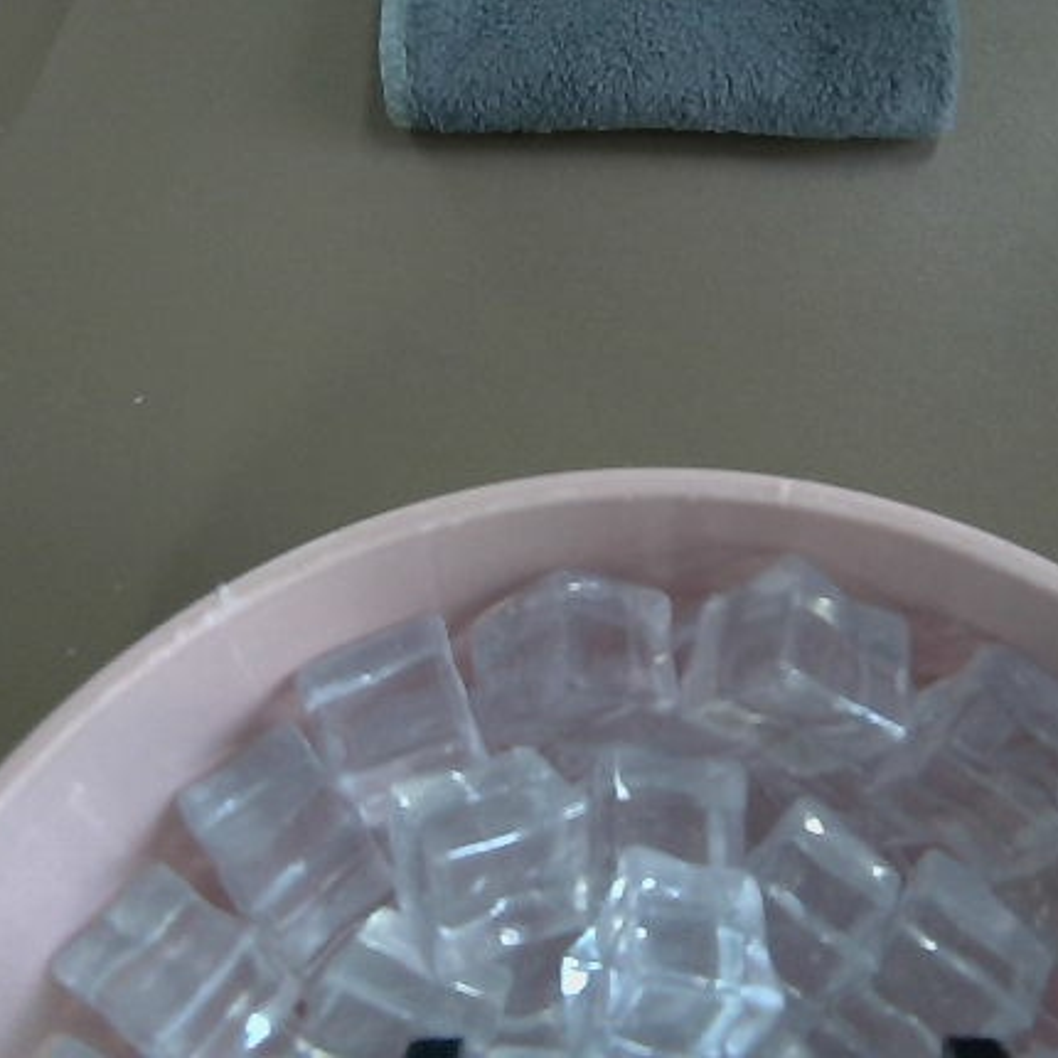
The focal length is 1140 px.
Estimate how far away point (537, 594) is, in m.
0.16
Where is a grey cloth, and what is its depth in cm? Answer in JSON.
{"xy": [763, 6], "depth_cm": 24.6}
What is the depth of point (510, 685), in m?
0.17
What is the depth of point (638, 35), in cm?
24.2
